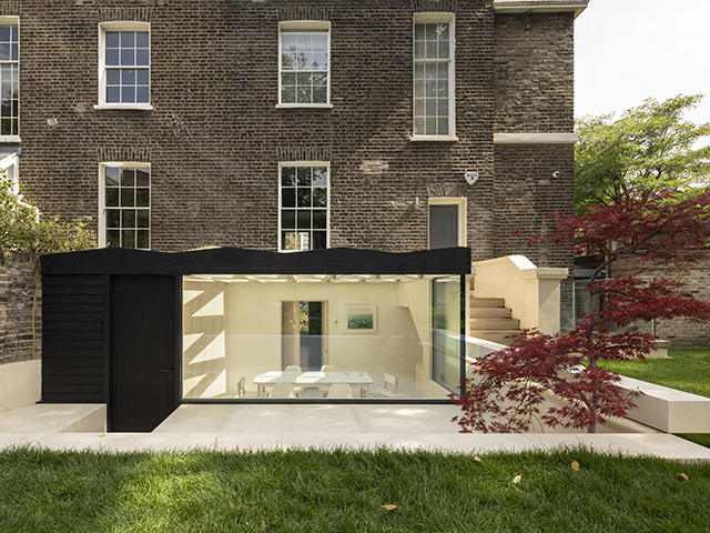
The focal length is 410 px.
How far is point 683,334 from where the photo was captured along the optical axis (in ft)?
41.0

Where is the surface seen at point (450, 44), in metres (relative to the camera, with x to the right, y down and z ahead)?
(2.66, -6.13, 11.22)

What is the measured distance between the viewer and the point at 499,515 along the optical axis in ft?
9.72

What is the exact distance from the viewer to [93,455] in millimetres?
3848

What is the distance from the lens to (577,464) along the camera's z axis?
12.2 feet

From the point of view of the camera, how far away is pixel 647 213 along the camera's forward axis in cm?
455

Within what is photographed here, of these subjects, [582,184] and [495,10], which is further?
[582,184]

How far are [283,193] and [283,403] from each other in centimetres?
632

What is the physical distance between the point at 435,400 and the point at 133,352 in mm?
4924

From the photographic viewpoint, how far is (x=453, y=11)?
1102 cm

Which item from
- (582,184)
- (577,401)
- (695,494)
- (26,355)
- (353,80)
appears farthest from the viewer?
(582,184)

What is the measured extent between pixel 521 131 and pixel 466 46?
9.29 feet

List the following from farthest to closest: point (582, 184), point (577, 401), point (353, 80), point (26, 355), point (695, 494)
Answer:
point (582, 184) → point (353, 80) → point (26, 355) → point (577, 401) → point (695, 494)

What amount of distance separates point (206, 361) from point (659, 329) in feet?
43.4

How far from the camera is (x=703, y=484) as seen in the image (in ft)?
11.2

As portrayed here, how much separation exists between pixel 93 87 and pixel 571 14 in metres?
13.4

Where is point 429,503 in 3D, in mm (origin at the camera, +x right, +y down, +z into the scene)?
(578, 1828, 3127)

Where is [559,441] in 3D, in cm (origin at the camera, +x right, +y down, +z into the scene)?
(220, 187, 435)

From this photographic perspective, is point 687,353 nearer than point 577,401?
No

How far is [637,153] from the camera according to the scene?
19.0m

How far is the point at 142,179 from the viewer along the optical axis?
11.0m

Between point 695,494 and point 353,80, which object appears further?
point 353,80

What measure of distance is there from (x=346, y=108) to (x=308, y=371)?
7402mm
